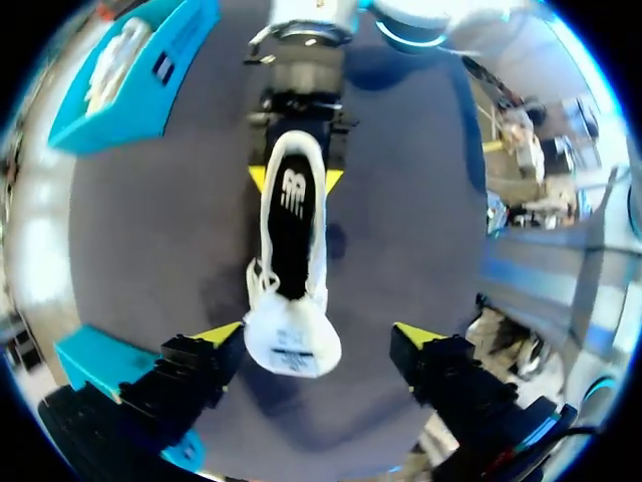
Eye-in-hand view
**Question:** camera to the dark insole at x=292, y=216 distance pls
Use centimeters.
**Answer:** 25.9 centimeters

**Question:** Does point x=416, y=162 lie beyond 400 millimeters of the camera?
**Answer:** no

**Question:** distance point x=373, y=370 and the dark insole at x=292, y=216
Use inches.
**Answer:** 12.4 inches

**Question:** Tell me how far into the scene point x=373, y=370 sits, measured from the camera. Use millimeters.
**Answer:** 343 millimeters

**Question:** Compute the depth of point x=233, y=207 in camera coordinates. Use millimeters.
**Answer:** 289 millimeters

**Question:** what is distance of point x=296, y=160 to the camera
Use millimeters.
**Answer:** 242 millimeters

